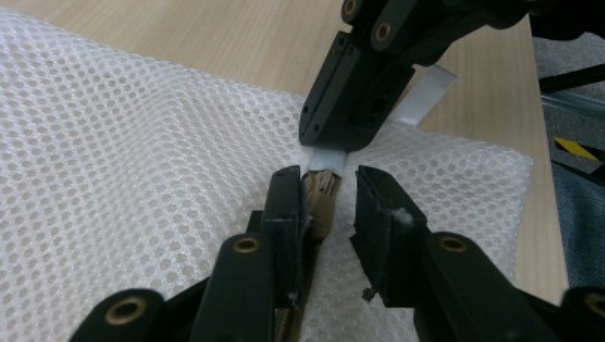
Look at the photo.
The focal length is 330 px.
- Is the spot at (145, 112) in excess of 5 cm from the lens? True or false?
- True.
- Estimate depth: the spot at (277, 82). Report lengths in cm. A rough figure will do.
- 15 cm.
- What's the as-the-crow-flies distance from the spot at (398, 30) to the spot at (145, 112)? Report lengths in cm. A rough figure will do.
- 10 cm.
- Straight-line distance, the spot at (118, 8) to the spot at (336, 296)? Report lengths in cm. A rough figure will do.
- 17 cm.
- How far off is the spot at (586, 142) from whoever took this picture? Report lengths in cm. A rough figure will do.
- 117 cm.
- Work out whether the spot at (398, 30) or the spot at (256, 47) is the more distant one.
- The spot at (256, 47).
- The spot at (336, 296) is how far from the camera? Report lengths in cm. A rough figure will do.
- 10 cm.
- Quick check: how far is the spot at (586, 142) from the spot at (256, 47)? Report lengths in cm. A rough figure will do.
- 146 cm.
